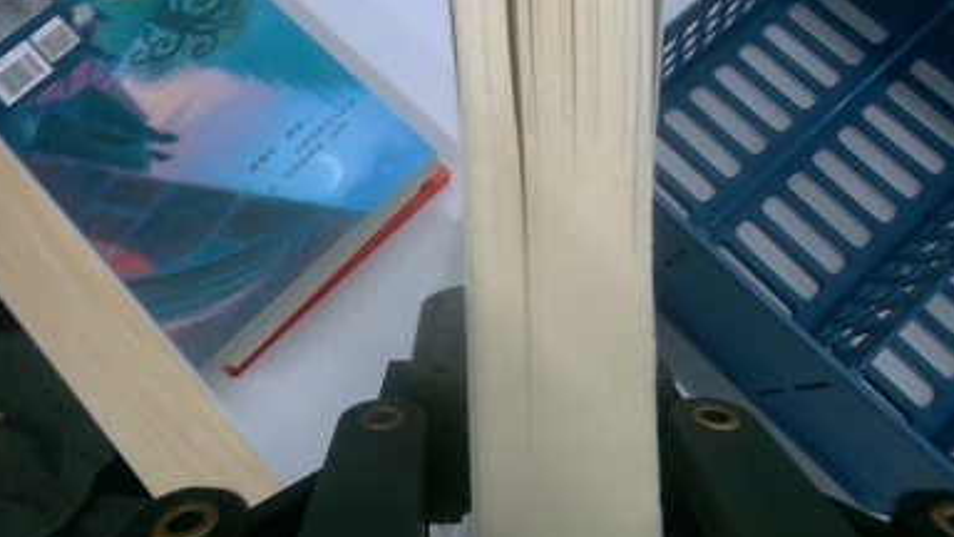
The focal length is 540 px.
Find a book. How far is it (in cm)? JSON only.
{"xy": [234, 170], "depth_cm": 29.5}
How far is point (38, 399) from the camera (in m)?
0.419
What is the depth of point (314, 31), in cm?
36.7
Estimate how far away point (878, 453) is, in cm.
23.8
